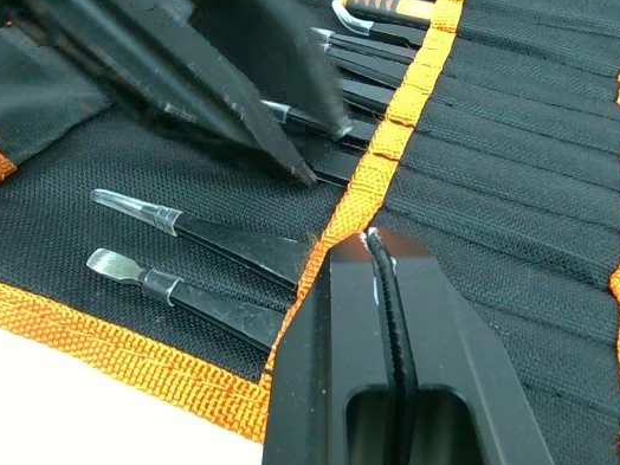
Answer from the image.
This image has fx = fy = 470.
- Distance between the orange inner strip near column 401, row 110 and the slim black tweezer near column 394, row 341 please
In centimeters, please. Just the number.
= 8.8
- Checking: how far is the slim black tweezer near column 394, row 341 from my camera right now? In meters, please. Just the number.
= 0.064
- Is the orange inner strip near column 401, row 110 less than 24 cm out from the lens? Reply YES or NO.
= YES
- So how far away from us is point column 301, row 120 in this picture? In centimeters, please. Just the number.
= 12.5
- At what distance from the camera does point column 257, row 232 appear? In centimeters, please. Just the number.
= 11.3
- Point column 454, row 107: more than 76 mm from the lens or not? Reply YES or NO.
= YES
